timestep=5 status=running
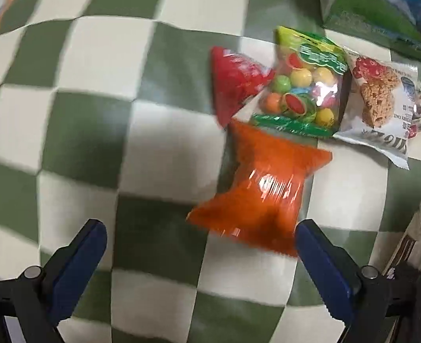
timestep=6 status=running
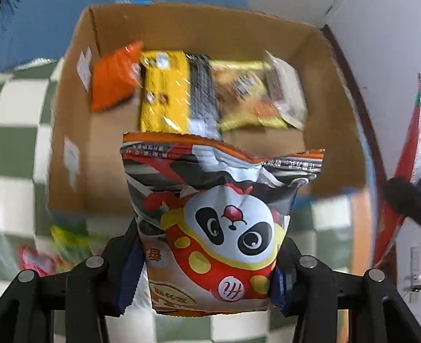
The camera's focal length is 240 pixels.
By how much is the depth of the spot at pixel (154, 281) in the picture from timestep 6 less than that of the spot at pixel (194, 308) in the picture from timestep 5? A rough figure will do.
81 mm

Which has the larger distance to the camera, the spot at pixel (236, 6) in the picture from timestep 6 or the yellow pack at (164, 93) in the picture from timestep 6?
The spot at pixel (236, 6) in the picture from timestep 6

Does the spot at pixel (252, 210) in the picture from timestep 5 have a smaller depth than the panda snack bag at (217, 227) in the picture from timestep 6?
No

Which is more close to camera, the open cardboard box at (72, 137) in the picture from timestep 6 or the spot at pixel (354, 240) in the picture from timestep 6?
The open cardboard box at (72, 137) in the picture from timestep 6

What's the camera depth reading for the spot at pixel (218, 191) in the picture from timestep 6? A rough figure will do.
81 mm

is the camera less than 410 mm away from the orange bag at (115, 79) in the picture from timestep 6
Yes

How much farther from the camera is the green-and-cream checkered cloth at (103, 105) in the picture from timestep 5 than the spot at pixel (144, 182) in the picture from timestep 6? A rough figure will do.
79 mm

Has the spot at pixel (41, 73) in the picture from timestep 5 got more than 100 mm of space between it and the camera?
Yes

